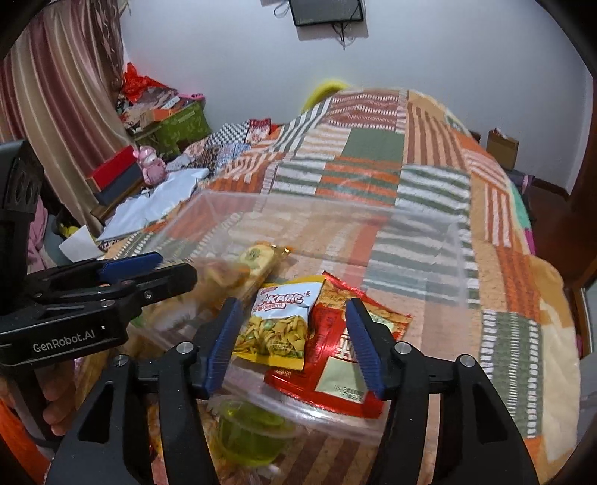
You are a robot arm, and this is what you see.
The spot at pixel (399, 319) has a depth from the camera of 0.155m.
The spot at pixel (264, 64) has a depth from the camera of 1.145m.
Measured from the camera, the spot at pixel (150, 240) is 0.324m away.
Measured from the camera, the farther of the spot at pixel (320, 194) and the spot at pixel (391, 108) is the spot at pixel (391, 108).
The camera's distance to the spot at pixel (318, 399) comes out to 0.130m.
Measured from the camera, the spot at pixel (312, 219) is 0.299m away.
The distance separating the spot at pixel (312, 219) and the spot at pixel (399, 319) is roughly 0.179m.
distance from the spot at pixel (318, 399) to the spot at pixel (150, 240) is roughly 0.334m
